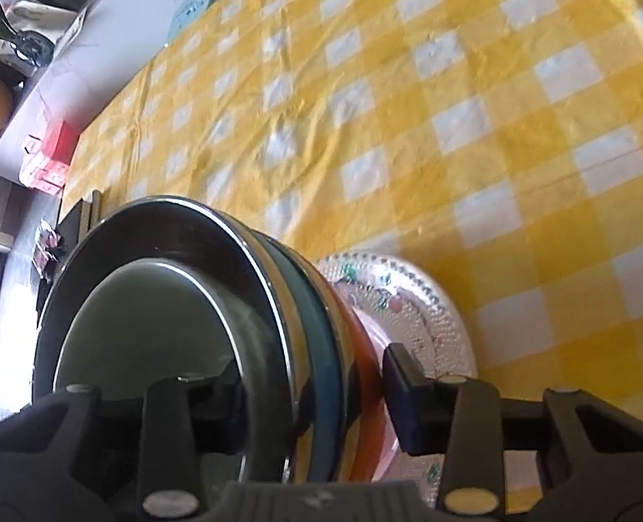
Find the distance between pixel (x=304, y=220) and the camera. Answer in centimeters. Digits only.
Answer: 29.9
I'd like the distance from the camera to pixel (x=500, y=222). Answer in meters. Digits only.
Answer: 0.217
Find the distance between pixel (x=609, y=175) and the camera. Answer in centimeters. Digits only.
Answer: 18.8
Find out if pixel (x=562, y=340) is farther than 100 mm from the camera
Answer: yes
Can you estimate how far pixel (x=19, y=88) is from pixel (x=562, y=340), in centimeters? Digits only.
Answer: 237.9
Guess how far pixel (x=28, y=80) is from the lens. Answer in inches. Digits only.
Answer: 72.7
